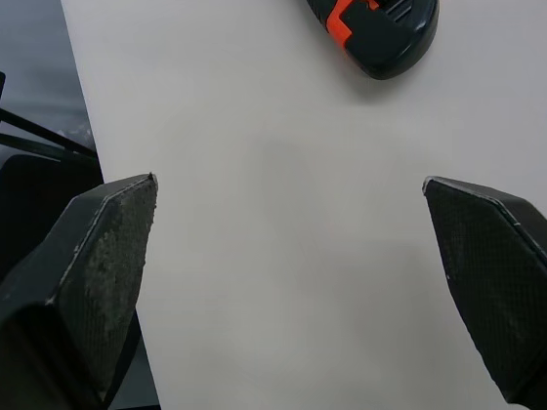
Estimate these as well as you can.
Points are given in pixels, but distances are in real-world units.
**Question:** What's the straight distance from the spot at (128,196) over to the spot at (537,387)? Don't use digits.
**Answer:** three inches

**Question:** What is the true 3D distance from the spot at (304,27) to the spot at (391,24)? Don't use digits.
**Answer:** two inches

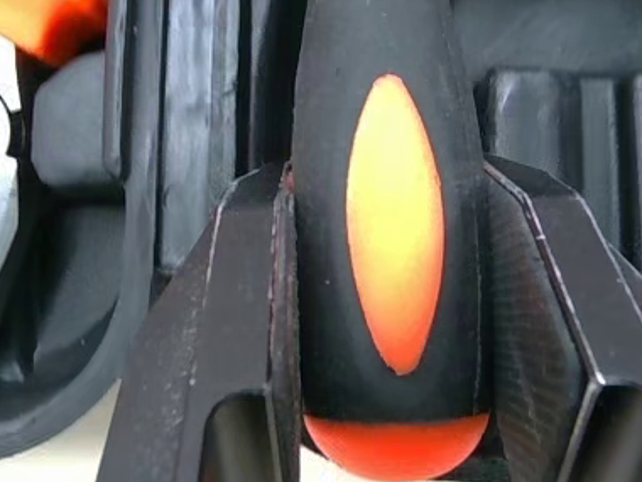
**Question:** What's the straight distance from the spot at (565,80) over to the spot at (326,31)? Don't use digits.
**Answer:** two inches

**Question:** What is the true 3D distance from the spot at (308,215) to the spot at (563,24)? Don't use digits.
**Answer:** three inches

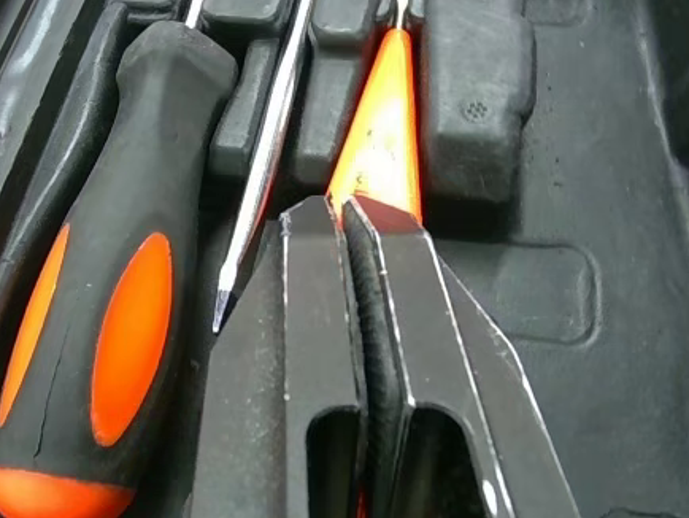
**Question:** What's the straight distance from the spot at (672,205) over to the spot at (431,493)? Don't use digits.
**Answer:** three inches

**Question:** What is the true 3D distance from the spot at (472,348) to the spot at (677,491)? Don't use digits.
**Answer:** two inches

